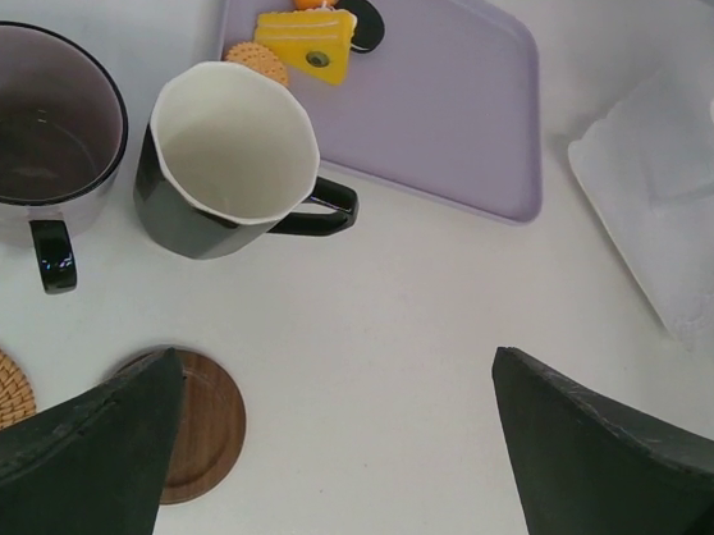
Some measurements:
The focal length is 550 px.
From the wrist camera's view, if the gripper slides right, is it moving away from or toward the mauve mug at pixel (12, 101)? Away from.
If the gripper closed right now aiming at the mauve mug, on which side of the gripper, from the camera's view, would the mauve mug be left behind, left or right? Left.
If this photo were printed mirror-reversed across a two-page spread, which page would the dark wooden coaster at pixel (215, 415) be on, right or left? Right.
